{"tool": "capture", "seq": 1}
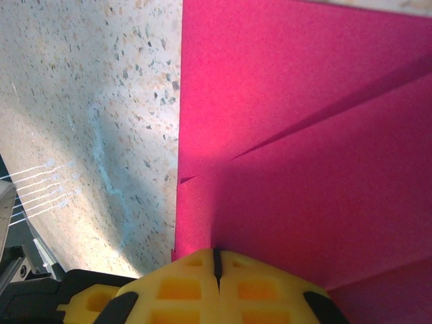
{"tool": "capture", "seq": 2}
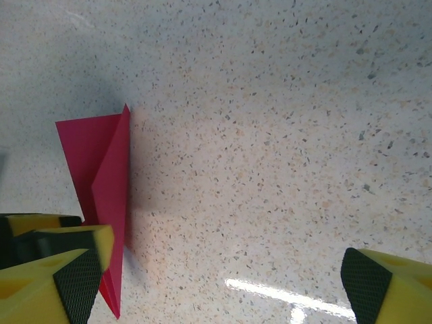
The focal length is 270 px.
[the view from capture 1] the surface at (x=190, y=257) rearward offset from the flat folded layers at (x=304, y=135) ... 0.024 meters.
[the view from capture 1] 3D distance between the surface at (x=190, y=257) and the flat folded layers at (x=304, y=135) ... 0.050 meters.
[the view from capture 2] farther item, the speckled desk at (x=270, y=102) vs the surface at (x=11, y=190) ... The surface at (x=11, y=190).
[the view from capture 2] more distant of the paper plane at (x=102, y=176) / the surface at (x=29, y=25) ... The surface at (x=29, y=25).
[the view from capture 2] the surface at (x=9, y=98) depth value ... 0.450 meters.
